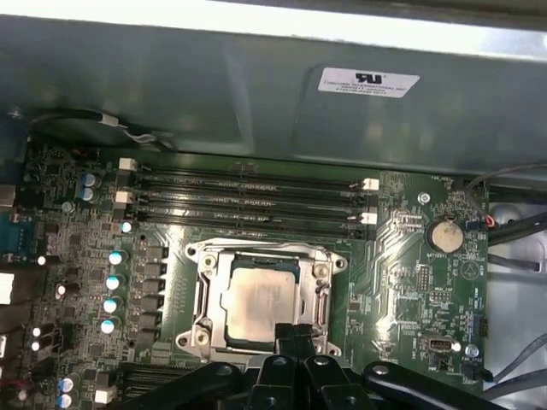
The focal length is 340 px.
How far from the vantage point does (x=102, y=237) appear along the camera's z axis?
21.4 centimetres

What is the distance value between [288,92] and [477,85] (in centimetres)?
6.1

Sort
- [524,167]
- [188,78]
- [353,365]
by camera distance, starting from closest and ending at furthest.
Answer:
[188,78]
[524,167]
[353,365]

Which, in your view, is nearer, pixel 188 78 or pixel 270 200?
pixel 188 78

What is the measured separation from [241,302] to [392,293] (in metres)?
0.096

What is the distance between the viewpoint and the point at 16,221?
20.9cm

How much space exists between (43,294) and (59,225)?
0.043m

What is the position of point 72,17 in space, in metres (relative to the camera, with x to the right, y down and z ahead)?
(-0.042, -0.041, 0.071)

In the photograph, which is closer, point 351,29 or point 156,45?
point 351,29

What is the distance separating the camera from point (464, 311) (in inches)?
8.44

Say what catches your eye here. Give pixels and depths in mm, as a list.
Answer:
- cpu cover (322, 285): 210 mm
- coin battery (444, 237): 212 mm
- grey case wall (256, 102): 137 mm

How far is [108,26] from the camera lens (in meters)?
0.073

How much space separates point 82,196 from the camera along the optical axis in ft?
0.682

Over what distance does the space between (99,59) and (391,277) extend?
0.193m

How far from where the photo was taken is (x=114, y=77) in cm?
12.8

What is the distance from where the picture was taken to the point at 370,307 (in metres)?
0.213

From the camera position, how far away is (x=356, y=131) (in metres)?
0.159

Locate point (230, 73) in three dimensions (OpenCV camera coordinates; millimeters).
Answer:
(-14, -46, 115)
